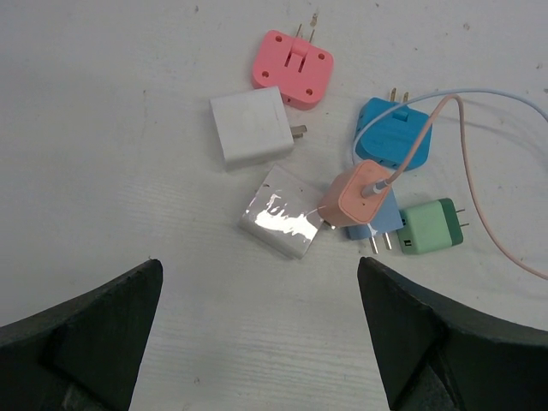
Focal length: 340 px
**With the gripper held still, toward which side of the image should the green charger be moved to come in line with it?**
left

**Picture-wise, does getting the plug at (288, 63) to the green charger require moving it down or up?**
down

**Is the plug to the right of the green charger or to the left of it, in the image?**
left

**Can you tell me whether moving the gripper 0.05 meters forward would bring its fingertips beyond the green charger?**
No

